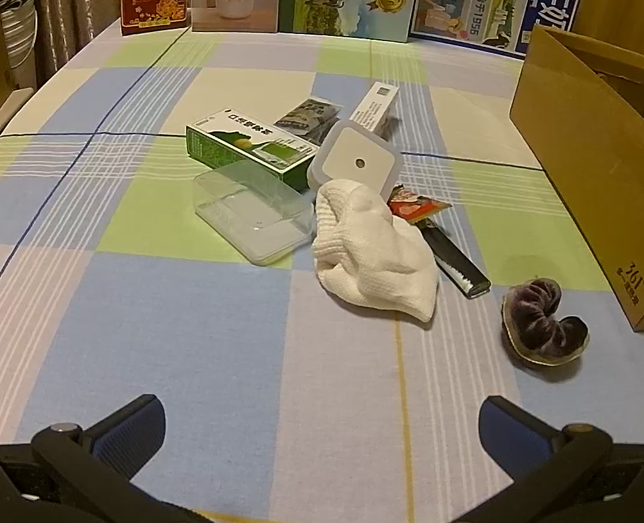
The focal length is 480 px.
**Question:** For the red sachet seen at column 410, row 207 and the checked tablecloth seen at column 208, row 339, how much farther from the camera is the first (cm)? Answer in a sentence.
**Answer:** The red sachet seen at column 410, row 207 is farther from the camera than the checked tablecloth seen at column 208, row 339 by 7.6 centimeters.

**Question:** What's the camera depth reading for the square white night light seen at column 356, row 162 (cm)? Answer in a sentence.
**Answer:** Relative to the camera, the square white night light seen at column 356, row 162 sits at a depth of 36.7 centimeters.

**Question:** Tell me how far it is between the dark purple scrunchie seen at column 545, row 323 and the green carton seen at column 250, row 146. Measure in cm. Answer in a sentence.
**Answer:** distance from the dark purple scrunchie seen at column 545, row 323 to the green carton seen at column 250, row 146 is roughly 26.8 centimeters

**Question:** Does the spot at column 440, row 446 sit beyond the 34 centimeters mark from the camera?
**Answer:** no

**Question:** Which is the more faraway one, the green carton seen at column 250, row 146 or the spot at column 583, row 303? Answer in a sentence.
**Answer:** Of the two, the green carton seen at column 250, row 146 and the spot at column 583, row 303, the farther is the green carton seen at column 250, row 146.

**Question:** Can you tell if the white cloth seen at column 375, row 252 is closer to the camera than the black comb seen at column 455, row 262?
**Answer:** yes

